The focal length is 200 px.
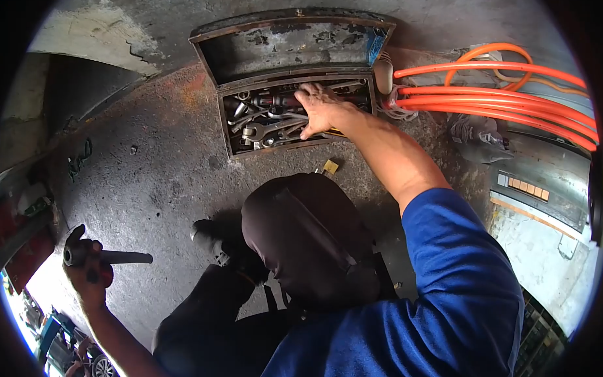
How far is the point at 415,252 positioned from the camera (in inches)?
8.20

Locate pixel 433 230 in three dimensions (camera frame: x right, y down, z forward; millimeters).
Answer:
(154, 48, 194)

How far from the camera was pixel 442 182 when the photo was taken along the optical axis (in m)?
0.231

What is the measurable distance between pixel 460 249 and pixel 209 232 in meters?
0.637

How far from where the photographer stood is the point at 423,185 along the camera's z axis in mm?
232

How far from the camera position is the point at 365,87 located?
50.7 centimetres

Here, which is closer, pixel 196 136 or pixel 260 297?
pixel 260 297

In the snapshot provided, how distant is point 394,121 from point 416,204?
0.435 m

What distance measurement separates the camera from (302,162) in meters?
0.573

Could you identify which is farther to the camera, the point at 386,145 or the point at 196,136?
the point at 196,136

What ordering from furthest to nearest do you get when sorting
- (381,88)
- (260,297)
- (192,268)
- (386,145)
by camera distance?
(192,268) > (381,88) > (260,297) > (386,145)

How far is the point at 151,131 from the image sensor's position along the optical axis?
0.465m

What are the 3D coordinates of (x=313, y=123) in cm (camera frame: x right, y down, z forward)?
(2.7, -14.4, 42.9)

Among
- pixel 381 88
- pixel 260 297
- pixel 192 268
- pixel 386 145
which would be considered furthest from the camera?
pixel 192 268

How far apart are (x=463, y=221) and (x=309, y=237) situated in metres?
0.204

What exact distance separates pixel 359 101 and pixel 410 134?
22.4cm

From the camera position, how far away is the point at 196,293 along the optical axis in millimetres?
636

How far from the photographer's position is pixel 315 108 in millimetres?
410

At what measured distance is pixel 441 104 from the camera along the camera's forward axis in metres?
0.384

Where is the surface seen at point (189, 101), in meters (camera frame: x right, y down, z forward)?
(-0.314, -0.249, 0.463)

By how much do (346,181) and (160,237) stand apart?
0.668m

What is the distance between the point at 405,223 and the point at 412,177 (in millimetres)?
67

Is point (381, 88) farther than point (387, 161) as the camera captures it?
Yes
